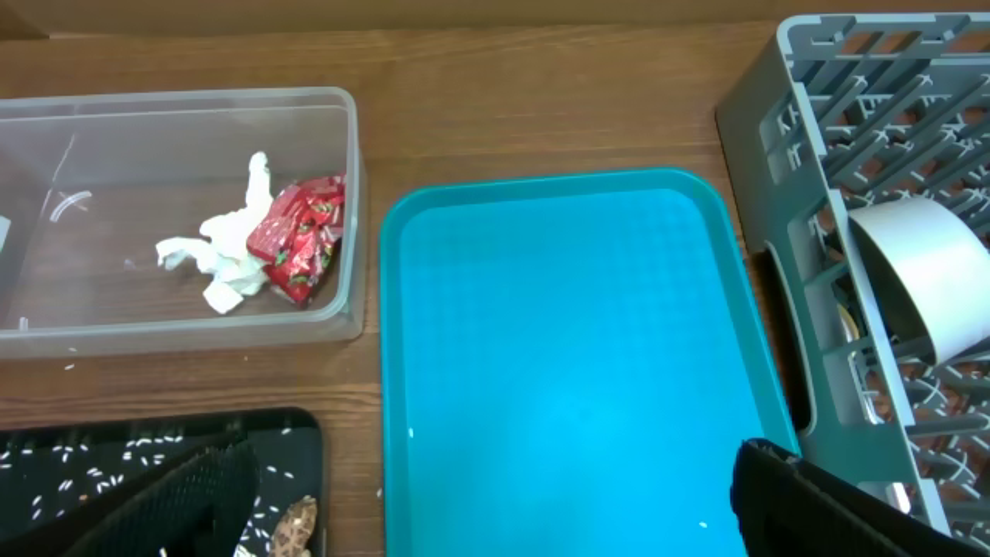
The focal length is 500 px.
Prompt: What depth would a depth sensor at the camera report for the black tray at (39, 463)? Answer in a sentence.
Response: Looking through the camera, the black tray is about 0.369 m away.

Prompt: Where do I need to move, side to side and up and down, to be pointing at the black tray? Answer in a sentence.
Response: The gripper is lined up with the black tray once it moves 0.338 m left and 0.213 m down.

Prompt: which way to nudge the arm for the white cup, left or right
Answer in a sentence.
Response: In the photo, the white cup is found to the right of the gripper.

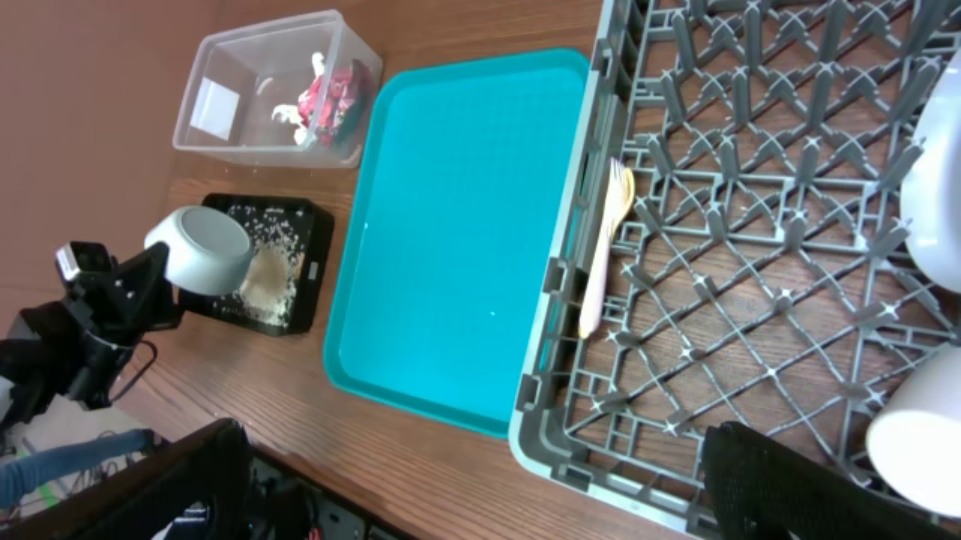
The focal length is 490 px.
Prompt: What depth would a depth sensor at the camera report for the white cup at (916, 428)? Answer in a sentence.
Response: Looking through the camera, the white cup at (916, 428) is about 0.253 m away.

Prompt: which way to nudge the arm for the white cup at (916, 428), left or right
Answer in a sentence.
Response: In the photo, the white cup at (916, 428) is found to the right of the gripper.

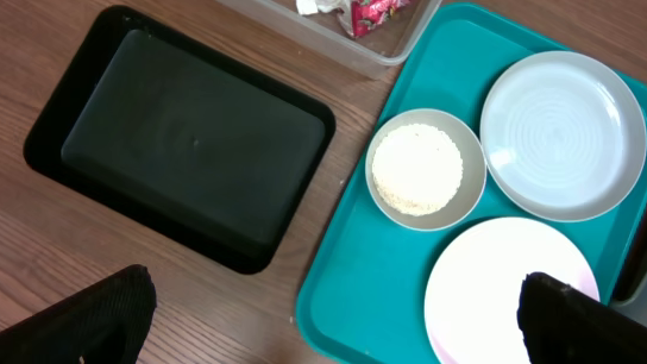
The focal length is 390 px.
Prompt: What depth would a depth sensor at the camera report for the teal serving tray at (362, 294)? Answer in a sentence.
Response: Looking through the camera, the teal serving tray at (362, 294) is about 0.412 m away.

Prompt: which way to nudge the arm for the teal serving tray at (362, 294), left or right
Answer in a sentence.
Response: In the photo, the teal serving tray at (362, 294) is found to the right of the gripper.

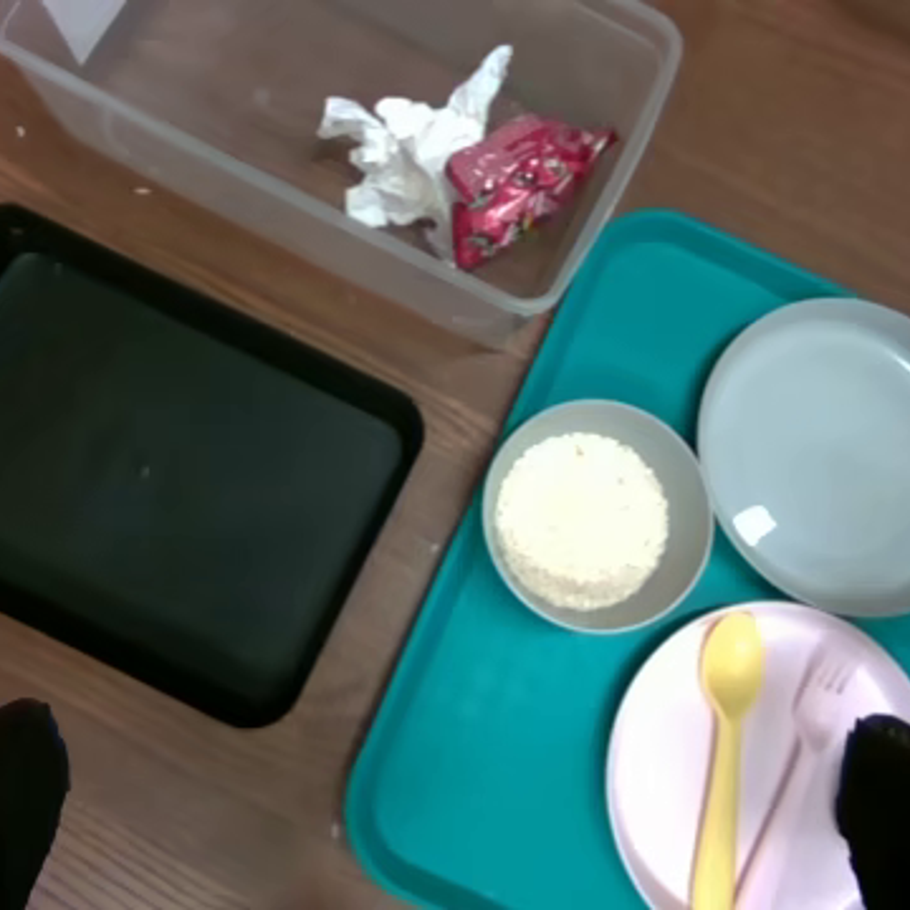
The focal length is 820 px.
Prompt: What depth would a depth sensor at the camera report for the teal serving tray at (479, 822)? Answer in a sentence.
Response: Looking through the camera, the teal serving tray at (479, 822) is about 0.429 m away.

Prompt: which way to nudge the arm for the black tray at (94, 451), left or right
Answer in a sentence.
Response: In the photo, the black tray at (94, 451) is found to the left of the gripper.

